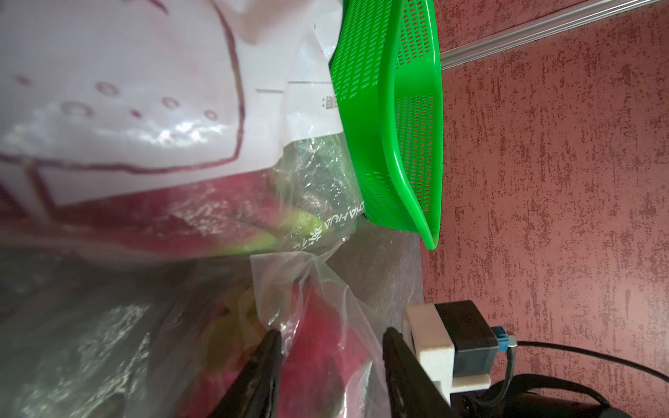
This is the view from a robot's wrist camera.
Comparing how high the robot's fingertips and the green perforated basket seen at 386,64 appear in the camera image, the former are lower.
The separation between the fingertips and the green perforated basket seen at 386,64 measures 16.9 centimeters.
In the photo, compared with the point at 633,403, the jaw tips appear higher.
